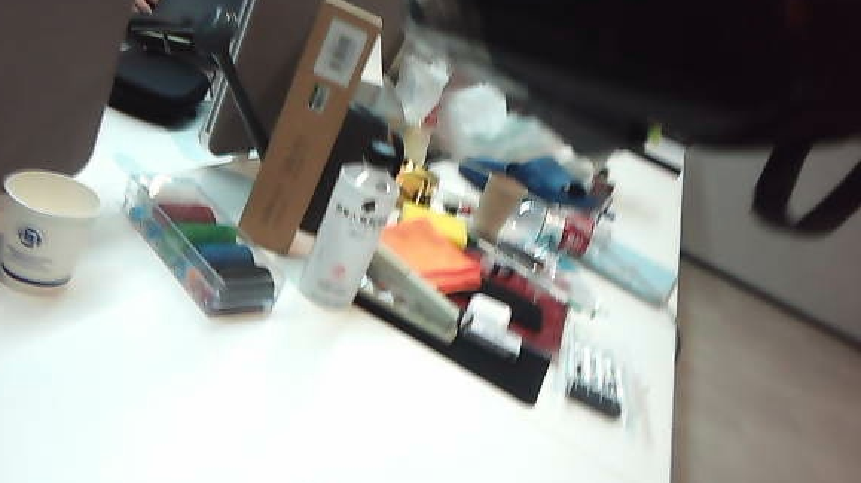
true length of the paper cup near (x=48, y=225):
98 millimetres
spatial distance the paper cup near (x=48, y=225) to the white bottle near (x=347, y=237):
279 millimetres
